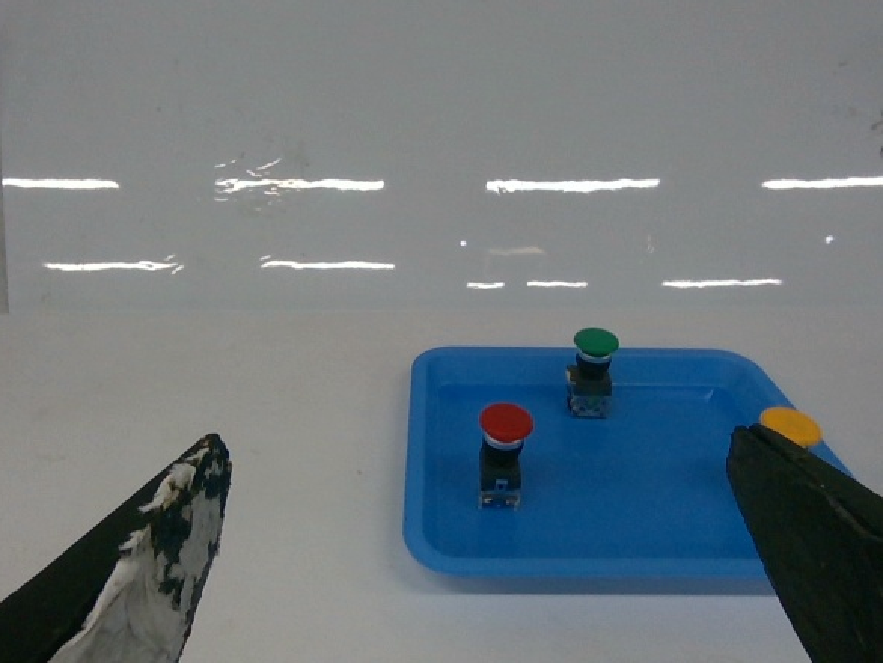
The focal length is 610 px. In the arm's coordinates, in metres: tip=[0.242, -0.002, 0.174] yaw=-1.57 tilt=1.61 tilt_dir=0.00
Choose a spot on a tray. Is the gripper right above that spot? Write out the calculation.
Tray: at (443, 549)
Going straight down, the gripper lands: below the picture
Offset right in the picture ≈ 0.007 m
Offset up in the picture ≈ 0.210 m
Picture right, in the arm's axes = (cos(yaw), sin(yaw)) = (cos(-1.57), sin(-1.57)) = (0.001, -1.000)
Picture up, in the arm's axes = (-sin(yaw), cos(yaw)) = (1.000, 0.001)
Move = offset right * picture right + offset up * picture up = 0.007 * (0.001, -1.000) + 0.210 * (1.000, 0.001) = (0.210, -0.007) m
New position = tip + move = (0.242, -0.002) + (0.210, -0.007) = (0.452, -0.009) m
Length of the move = sqrt(0.210^2 + (-0.007)^2) = 0.210 m
Lined up (within 0.02 m)? 0.210 >= 0.02, so no
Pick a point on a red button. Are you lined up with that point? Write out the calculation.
Red button: at (507, 422)
Going straight down, the gripper lands: below the picture
Offset right in the picture ≈ 0.050 m
Offset up in the picture ≈ 0.255 m
Picture right, in the arm's axes = (cos(yaw), sin(yaw)) = (cos(-1.57), sin(-1.57)) = (0.001, -1.000)
Picture up, in the arm's axes = (-sin(yaw), cos(yaw)) = (1.000, 0.001)
Move = offset right * picture right + offset up * picture up = 0.050 * (0.001, -1.000) + 0.255 * (1.000, 0.001) = (0.255, -0.050) m
New position = tip + move = (0.242, -0.002) + (0.255, -0.050) = (0.497, -0.052) m
Length of the move = sqrt(0.255^2 + (-0.050)^2) = 0.260 m
Lined up (within 0.02 m)? 0.260 >= 0.02, so no
